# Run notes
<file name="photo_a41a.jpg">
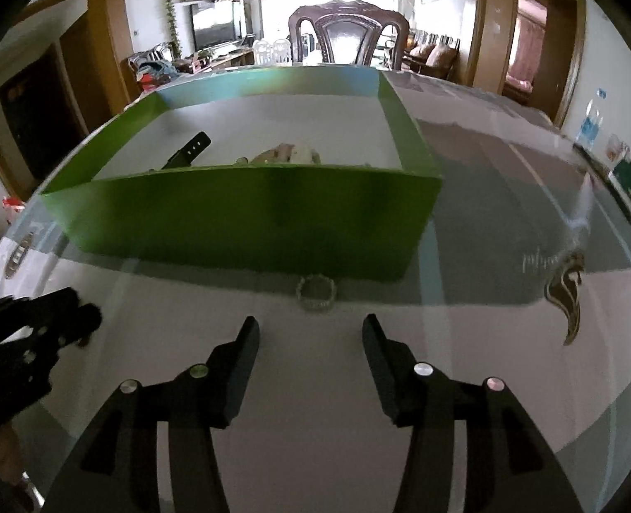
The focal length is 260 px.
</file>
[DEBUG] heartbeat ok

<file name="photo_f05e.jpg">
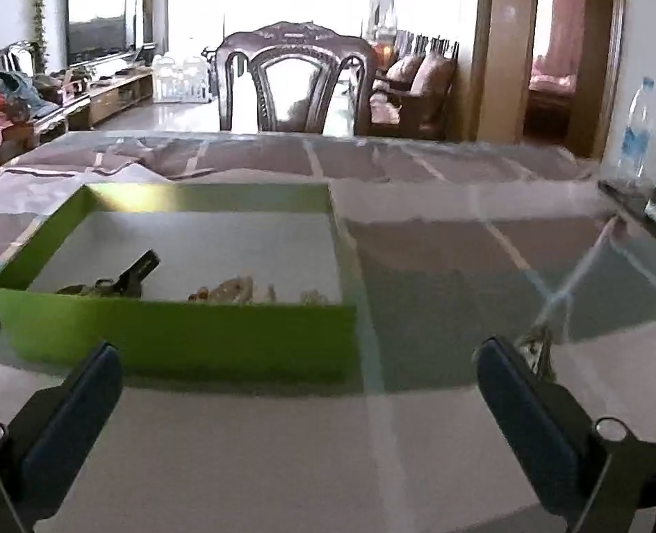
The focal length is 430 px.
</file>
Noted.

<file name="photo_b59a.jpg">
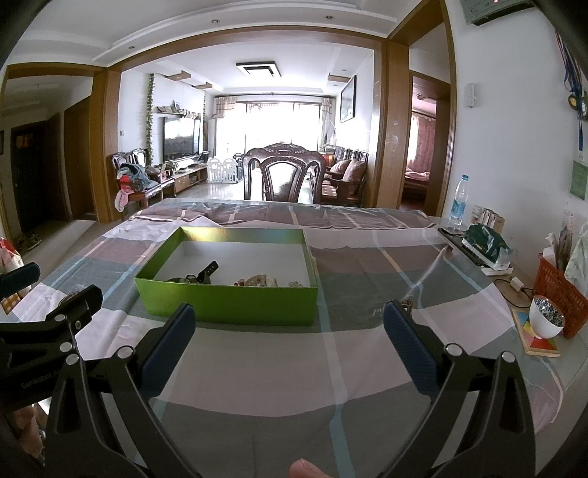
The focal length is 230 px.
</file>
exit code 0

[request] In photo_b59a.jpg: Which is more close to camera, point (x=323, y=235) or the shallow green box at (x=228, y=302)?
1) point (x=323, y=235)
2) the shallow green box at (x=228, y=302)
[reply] 2)
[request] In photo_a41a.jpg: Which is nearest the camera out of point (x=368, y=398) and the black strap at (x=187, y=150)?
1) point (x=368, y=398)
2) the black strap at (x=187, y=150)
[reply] 1)
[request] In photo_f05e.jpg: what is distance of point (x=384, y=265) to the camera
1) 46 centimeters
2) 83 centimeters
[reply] 1)
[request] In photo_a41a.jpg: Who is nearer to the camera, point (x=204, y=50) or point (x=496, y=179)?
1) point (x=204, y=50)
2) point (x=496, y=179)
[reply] 2)
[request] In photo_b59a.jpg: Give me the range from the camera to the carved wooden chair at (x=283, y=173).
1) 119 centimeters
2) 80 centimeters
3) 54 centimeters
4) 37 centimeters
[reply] 1)
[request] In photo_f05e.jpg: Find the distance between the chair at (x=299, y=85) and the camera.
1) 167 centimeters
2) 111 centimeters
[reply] 2)
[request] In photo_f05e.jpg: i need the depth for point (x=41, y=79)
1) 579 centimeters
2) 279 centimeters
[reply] 2)
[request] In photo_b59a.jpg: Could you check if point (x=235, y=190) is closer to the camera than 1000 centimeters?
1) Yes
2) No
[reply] 1)
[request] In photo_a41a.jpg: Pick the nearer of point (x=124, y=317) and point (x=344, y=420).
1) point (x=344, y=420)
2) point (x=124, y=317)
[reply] 1)
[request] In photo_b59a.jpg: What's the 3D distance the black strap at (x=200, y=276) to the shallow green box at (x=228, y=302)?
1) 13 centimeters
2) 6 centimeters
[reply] 1)
